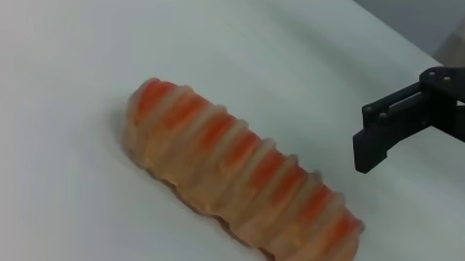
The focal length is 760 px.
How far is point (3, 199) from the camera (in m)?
0.319
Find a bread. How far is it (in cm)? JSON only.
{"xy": [241, 177], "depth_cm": 36.8}
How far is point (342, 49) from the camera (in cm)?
66.0
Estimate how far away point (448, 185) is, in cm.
55.7
